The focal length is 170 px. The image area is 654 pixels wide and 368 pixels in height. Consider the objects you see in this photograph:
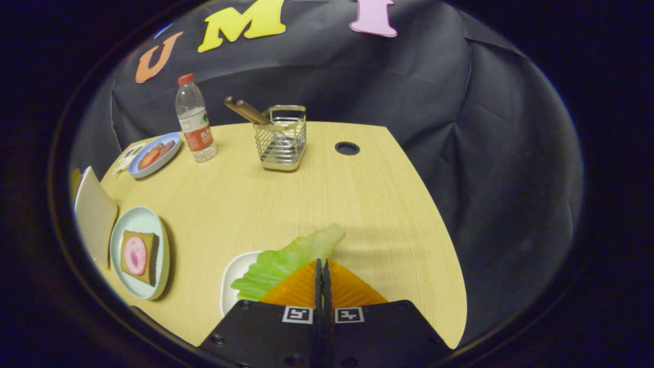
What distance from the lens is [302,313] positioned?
0.188ft

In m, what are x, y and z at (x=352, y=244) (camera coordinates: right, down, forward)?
(0.035, 0.095, 0.221)

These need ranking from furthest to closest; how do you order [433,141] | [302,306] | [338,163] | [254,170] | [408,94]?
[433,141], [408,94], [338,163], [254,170], [302,306]

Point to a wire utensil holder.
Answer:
(281, 135)

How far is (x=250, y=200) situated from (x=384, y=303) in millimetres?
253

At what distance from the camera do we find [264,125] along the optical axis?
24.2cm

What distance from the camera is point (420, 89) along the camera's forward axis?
510 mm

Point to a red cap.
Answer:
(186,80)

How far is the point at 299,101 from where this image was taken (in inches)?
21.94

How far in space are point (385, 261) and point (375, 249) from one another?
25 mm

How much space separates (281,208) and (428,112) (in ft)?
2.404

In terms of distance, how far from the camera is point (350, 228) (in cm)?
24.3

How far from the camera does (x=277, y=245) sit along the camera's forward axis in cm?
20.7

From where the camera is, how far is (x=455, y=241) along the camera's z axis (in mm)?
446

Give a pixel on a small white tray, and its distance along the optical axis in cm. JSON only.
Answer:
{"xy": [230, 273], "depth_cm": 15.9}

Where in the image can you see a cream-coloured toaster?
(94,213)

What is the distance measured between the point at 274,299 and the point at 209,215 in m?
0.217

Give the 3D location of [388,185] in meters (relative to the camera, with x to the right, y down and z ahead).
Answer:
(0.121, 0.003, 0.328)

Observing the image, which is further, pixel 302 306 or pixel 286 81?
pixel 286 81

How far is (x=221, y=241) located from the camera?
19.5 cm

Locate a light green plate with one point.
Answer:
(139,218)

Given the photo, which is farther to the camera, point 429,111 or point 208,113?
point 429,111
